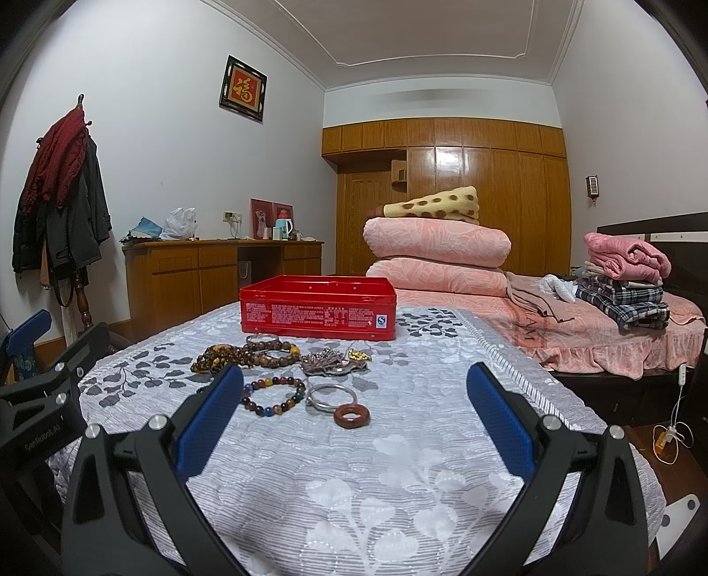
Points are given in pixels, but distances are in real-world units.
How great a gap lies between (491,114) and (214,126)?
342.3 cm

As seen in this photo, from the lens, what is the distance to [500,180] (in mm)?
2928

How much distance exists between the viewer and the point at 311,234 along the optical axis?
3.74 metres

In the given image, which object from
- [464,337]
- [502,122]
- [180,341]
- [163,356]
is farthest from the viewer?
[502,122]

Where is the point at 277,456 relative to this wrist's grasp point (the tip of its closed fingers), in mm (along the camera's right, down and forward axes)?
(-53, 73, 22)

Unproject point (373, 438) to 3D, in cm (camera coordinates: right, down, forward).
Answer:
(1.3, 10.7, 17.7)

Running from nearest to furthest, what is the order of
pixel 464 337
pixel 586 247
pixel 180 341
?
pixel 180 341 < pixel 464 337 < pixel 586 247

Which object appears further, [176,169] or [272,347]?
[176,169]

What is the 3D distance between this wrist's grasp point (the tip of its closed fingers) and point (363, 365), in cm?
17.7

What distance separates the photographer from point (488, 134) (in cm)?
286.8

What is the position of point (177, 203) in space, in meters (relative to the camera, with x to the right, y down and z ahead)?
(-1.437, -0.702, 1.764)

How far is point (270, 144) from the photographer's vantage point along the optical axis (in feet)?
8.85

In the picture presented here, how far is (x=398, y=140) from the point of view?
331.9cm

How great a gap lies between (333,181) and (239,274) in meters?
2.80

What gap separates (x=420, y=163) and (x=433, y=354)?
11.509 ft

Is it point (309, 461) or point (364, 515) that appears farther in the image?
point (309, 461)

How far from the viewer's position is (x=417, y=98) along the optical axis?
3.14 meters

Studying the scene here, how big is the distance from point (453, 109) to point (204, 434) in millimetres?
4153

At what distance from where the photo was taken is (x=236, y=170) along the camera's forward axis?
2.31m

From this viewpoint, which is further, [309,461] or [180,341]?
[180,341]

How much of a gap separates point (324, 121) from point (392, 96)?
3.746ft

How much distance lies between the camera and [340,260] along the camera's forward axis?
441.7 cm

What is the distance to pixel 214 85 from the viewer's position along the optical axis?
1755mm

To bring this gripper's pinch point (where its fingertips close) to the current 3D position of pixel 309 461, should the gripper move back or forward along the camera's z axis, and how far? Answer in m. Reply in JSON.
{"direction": "forward", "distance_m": 0.020}

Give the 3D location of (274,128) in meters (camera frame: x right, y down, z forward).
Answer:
(-0.958, -1.915, 2.702)

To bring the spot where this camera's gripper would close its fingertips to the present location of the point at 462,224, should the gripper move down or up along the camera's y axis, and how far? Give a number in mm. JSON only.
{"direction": "up", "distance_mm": 318}

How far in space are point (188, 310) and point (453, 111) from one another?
12.735ft
